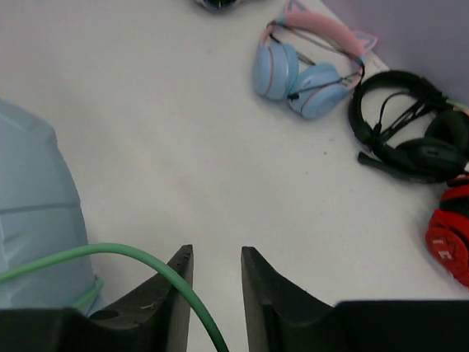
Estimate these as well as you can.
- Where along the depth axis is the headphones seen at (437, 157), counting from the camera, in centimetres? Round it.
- 44 centimetres.
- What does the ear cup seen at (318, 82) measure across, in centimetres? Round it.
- 8 centimetres.
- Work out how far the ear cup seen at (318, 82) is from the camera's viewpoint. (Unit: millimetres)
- 455 millimetres.
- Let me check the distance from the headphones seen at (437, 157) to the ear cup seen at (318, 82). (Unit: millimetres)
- 194 millimetres.
